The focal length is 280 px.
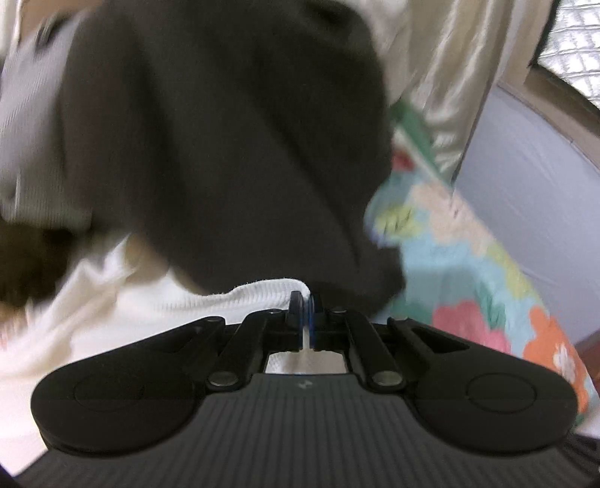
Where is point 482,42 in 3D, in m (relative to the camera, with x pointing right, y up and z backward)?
(0.405, 0.434, -0.426)

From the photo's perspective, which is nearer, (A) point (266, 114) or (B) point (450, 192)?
(A) point (266, 114)

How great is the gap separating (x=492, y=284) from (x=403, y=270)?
0.399 ft

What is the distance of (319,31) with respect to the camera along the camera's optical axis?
0.12 meters

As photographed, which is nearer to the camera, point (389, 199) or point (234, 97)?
point (234, 97)

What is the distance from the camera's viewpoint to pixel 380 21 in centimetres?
20.8

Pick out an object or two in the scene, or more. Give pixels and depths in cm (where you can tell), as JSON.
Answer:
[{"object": "white ribbed garment", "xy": [112, 319]}, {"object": "dark sweater", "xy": [225, 150], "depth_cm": 13.7}]

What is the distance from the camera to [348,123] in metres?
0.17

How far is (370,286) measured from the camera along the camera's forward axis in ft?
0.71

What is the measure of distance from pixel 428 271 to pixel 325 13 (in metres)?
0.24

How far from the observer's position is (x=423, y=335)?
3.23 inches

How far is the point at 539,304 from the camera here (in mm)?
258

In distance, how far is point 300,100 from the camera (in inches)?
5.81

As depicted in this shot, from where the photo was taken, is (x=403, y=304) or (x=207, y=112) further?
(x=403, y=304)

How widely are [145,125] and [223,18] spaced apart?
6.7 cm

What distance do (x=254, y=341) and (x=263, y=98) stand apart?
0.12 metres

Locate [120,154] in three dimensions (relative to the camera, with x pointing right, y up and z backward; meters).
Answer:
(-0.090, 0.039, -0.112)

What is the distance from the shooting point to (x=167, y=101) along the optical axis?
110 mm
